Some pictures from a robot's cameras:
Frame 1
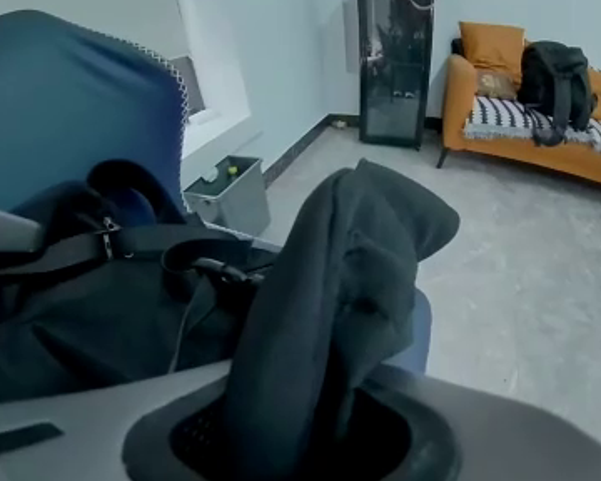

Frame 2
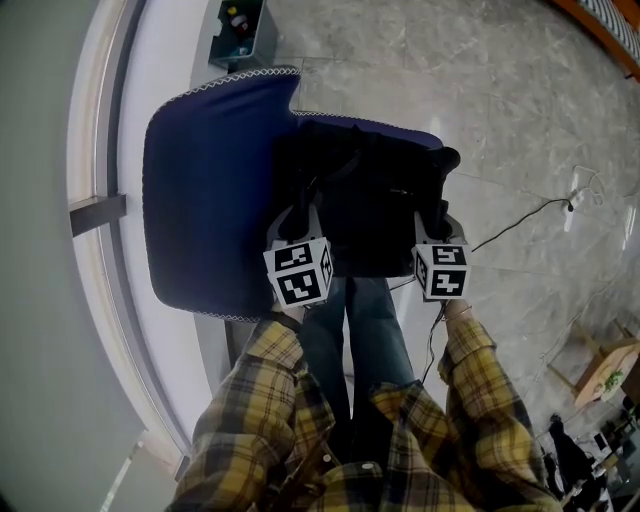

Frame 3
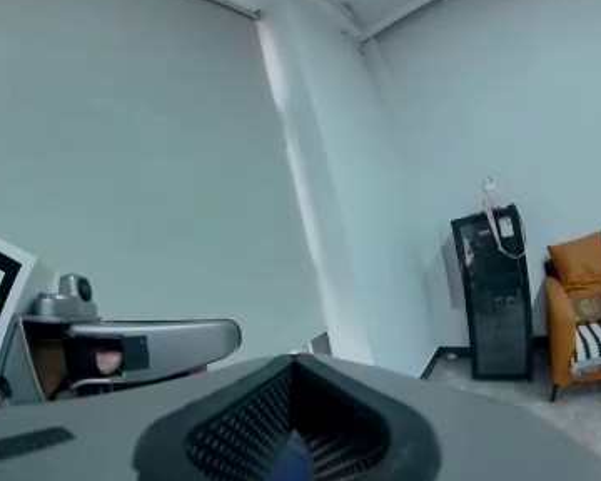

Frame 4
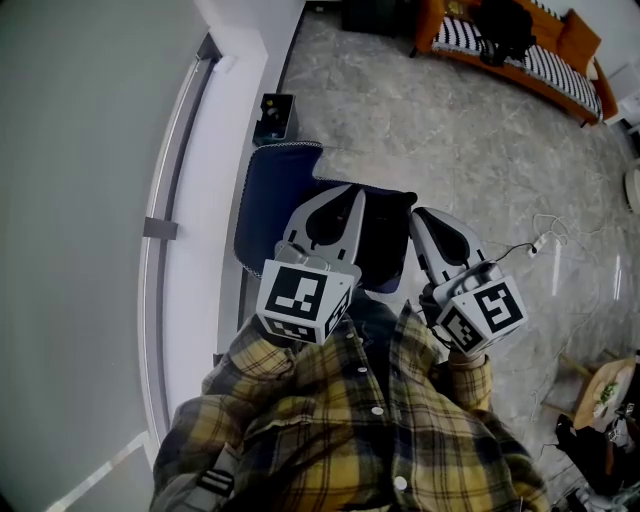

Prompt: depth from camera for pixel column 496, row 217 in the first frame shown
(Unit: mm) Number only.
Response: 889

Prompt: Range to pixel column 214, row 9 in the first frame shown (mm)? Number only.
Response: 666

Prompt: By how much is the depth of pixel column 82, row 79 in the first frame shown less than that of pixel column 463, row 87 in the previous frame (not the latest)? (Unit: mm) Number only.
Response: 1179

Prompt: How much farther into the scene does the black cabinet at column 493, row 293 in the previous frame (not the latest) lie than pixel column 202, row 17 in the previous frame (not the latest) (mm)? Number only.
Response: 245

